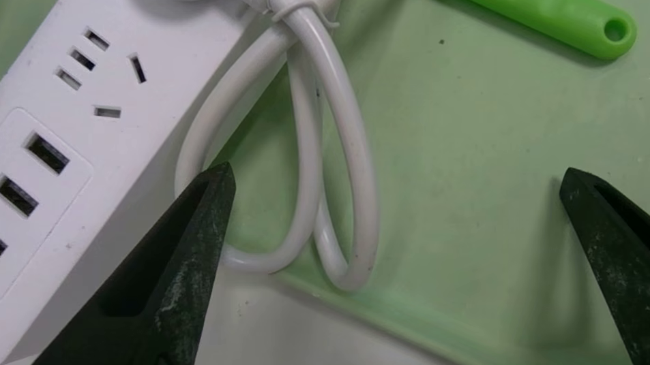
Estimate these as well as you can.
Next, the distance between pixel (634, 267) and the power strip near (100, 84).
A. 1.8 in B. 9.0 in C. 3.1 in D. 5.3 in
D
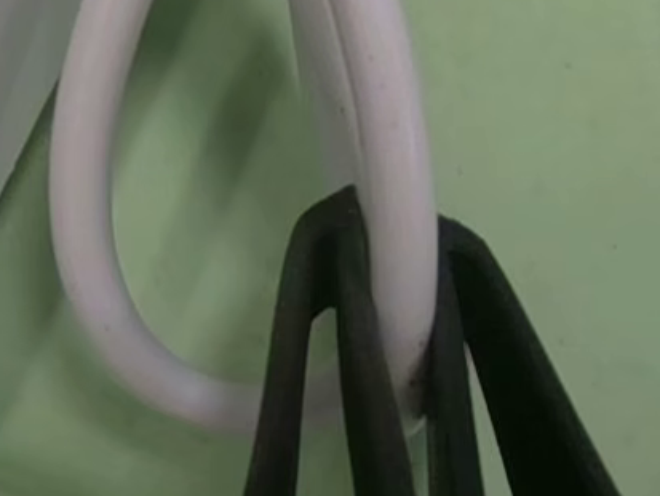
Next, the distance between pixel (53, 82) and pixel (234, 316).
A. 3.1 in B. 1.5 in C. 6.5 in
B
